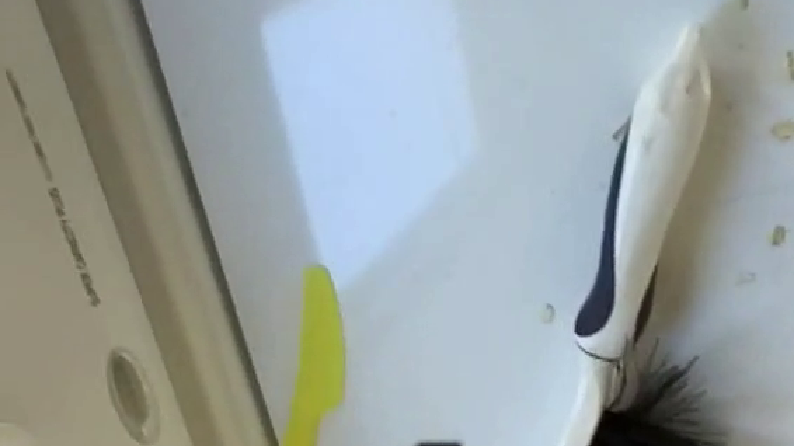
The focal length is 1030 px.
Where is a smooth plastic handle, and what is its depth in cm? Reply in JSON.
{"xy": [661, 143], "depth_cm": 33.3}
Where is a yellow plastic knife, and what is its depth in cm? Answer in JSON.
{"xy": [317, 396], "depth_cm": 47.0}
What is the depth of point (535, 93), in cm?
36.3
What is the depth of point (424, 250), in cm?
41.1
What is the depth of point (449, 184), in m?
0.392
